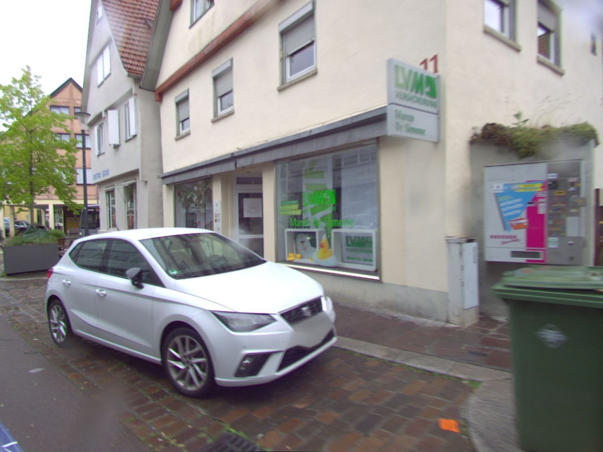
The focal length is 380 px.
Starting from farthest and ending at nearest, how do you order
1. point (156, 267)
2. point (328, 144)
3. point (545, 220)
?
point (328, 144)
point (156, 267)
point (545, 220)

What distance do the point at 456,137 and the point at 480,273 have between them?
1.74 m

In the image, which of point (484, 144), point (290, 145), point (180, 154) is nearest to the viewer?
point (484, 144)

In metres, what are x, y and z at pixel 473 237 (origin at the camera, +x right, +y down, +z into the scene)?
(2.29, 0.15, 5.18)

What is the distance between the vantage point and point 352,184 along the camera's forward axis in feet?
22.6

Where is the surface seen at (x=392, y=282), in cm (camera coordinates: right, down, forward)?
(133, 81, 562)

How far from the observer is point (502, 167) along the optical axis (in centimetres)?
489

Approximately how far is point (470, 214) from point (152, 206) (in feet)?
37.0

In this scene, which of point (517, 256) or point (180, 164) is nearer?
point (517, 256)

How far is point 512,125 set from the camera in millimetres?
5038

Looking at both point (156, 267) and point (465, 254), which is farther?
point (156, 267)

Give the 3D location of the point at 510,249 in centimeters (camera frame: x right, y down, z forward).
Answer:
(259, 28, 489)

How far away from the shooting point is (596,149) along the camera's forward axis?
4708mm

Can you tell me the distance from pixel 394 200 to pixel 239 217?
17.4ft

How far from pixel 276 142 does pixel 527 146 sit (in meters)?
4.14

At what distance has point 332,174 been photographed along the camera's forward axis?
23.7 ft

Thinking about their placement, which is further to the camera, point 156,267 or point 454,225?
point 156,267

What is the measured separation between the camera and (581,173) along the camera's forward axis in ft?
14.9

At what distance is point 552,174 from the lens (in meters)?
4.65

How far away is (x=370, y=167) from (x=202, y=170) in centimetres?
519

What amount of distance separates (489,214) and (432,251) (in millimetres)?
844

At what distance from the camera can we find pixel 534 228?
15.6 ft

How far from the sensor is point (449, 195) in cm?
498
